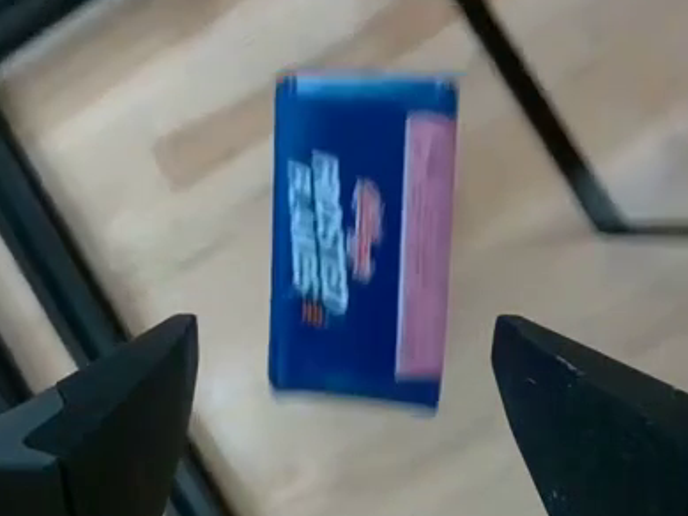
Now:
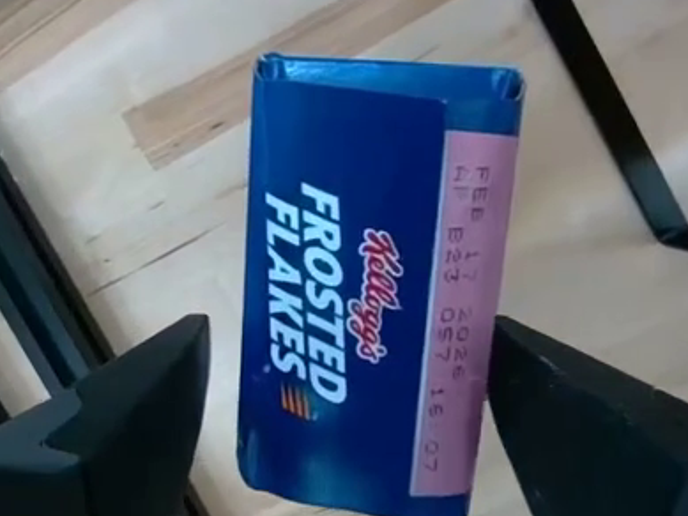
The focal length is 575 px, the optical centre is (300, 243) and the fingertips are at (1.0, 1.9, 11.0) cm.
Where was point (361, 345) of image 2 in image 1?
[357, 268]
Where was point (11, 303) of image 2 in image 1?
[55, 307]
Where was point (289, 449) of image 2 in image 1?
[308, 353]
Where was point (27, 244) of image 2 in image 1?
[67, 257]
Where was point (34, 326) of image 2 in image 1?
[75, 325]
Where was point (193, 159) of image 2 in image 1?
[210, 181]
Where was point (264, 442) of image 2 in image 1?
[290, 350]
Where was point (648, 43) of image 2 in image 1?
[580, 76]
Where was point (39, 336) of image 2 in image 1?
[79, 334]
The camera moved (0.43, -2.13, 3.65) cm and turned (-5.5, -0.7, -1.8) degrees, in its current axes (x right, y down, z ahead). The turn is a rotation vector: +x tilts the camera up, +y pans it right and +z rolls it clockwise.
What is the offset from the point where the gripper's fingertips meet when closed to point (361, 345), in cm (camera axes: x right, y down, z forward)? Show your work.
Same point in image 1: (357, 268)
Lens distortion: small
Corrected for the turn = (357, 268) rotated by (5.5, 0.7, 1.8) degrees = (364, 215)
Parallax in y = 215 - 345 = -130 px
Pixels from centre = 215 - 243 = -28 px
Depth = (focal length · move down - pixels from centre · move ahead) / parallax = (575 · (-2.13) - (-28) · 3.65) / (-130) = (-1224.75 - (-102.2)) / (-130) = -1122.55 / (-130) = 8.6 cm
Right of the camera = (x - centre x) · depth / focal length = (361 - 300) · 8.6 / 575 = 0.9 cm
Down from the camera = (y - centre y) · depth / focal length = (345 - 243) · 8.6 / 575 = 1.5 cm
From the fingertips = (right, down, depth) - fingertips = (0.9, 1.5, 8.6) - (1.0, 1.9, 11.0) = (-0.1, -0.4, -2.4) cm
Is that point where the fingertips would close? maybe
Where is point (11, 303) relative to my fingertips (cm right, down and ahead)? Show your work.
Same point in image 1: (55, 307)
Lens distortion: small
Corrected for the turn = (55, 307) rotated by (5.5, 0.7, 1.8) degrees = (64, 244)
Parallax in y = 244 - 303 = -59 px
Pixels from centre = 244 - 243 = 1 px
Depth = (focal length · move down - pixels from centre · move ahead) / parallax = (575 · (-2.13) - 1 · 3.65) / (-59) = (-1224.75 - 3.65) / (-59) = -1228.4 / (-59) = 20.8 cm
Right of the camera = (x - centre x) · depth / focal length = (11 - 300) · 20.8 / 575 = -10.5 cm
Down from the camera = (y - centre y) · depth / focal length = (303 - 243) · 20.8 / 575 = 2.2 cm
From the fingertips = (right, down, depth) - fingertips = (-10.5, 2.2, 20.8) - (1.0, 1.9, 11.0) = (-11.5, 0.3, 9.8) cm
Is that point where the fingertips would close? no
